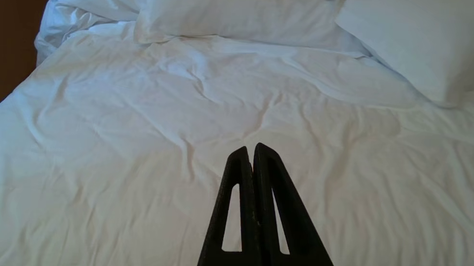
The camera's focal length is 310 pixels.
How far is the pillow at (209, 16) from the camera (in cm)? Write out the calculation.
Actual span ≈ 64.1 cm
Edges: (139, 14), (333, 21)
Span in the image = √((333 - 139)² + (21 - 14)²) = 194 px
Depth = focal length · actual span / span in the image = 310 · 64.1 / 194 = 102.4 cm
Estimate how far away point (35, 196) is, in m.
0.543
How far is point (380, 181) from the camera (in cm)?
54.7
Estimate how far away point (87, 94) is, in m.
0.801
